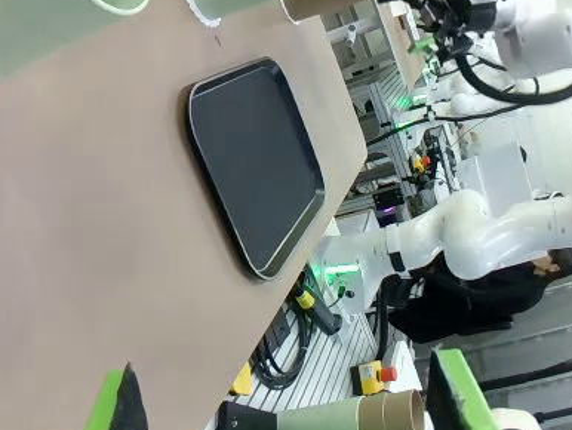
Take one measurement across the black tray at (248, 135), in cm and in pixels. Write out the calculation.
True size ≈ 27.2 cm
Opposite edges: (224, 74), (293, 246)
Apparent size = √((293 − 224)² + (246 − 74)²) = 185 px
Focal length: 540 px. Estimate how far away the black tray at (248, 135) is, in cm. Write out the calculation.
Distance from the camera = focal length × true size ÷ apparent size = 540 × 27.2 ÷ 185 = 79.4 cm
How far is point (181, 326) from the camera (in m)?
0.505
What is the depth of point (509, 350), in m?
3.484
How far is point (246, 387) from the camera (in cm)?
82.1
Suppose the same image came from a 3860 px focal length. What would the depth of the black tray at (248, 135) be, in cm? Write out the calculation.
Distance from the camera = focal length × true size ÷ apparent size = 3860 × 27.2 ÷ 185 = 567.5 cm
